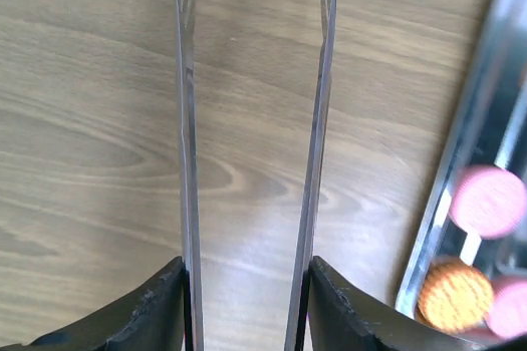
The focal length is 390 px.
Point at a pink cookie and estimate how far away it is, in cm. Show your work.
Pixel: (490, 201)
Opposite edges: (478, 235), (502, 170)
Size in pixels = √((502 − 478)² + (235 − 170)²) = 69 px
Real size ≈ 4.4 cm
Distance from the camera = focal length × real size / size in pixels = 390 × 4.4 / 69 = 24.9 cm
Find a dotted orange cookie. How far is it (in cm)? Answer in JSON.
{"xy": [456, 295], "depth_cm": 26.4}
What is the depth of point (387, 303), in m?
0.28
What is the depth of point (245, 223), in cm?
25.9
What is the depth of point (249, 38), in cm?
22.7
